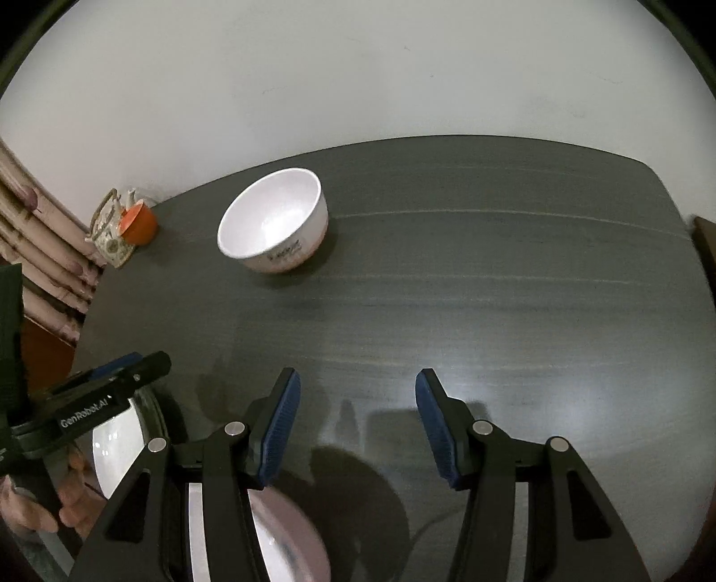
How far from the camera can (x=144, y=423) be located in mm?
195

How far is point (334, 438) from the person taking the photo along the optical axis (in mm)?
183

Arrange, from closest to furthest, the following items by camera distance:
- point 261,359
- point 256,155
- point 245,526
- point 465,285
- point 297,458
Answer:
point 245,526
point 297,458
point 465,285
point 261,359
point 256,155

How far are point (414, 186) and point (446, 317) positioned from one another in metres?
0.149

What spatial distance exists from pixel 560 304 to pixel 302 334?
0.702 ft

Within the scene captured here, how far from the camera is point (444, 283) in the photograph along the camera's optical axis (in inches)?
8.34

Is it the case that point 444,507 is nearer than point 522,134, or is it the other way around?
point 444,507

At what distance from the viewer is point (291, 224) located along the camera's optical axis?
0.275 metres

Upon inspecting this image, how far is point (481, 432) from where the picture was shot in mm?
72

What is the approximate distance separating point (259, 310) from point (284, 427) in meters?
0.181

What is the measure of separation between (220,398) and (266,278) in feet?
0.417

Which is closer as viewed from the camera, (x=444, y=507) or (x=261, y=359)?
(x=444, y=507)

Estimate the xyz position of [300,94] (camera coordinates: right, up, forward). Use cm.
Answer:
(-7.0, 26.4, 27.5)

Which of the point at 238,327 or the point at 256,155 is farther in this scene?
the point at 256,155

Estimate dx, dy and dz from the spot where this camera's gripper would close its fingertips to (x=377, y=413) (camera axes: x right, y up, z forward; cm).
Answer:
(1.5, -4.2, 5.4)

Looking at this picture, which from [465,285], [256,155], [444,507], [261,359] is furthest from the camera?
[256,155]

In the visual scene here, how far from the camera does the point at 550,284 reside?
182 mm

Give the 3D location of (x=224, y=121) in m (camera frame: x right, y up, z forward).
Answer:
(-0.196, 0.268, 0.314)

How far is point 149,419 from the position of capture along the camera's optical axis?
20.2cm

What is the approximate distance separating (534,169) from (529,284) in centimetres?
15.5

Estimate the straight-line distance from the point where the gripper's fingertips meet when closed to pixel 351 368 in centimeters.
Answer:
7.6

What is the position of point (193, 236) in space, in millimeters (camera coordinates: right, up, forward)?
(-244, 98, 357)

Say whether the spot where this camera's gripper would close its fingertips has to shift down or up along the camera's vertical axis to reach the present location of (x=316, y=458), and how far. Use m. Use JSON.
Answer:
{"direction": "down", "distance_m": 0.079}

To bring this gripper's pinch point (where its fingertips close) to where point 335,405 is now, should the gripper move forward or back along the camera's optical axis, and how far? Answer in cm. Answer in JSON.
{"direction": "forward", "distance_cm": 6.5}

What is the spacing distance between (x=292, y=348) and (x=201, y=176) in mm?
404

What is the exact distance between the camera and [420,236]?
0.238 metres

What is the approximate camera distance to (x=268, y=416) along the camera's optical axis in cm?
8.2
